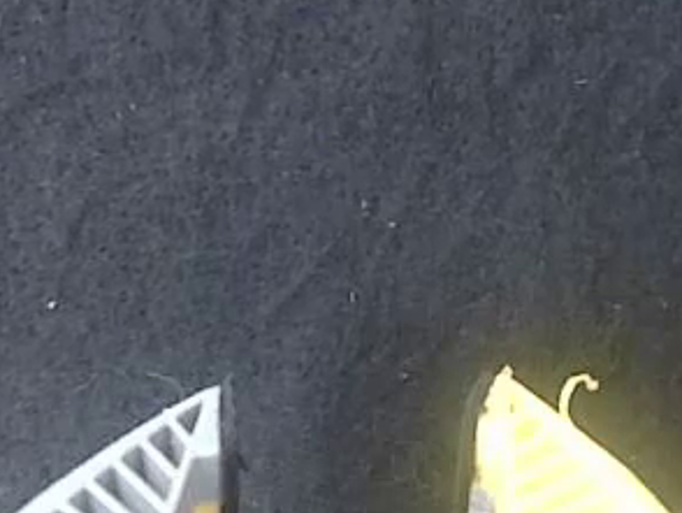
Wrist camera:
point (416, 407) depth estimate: 153 mm.
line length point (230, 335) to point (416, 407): 29 mm.
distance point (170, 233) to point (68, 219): 16 mm.
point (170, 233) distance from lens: 160 mm.
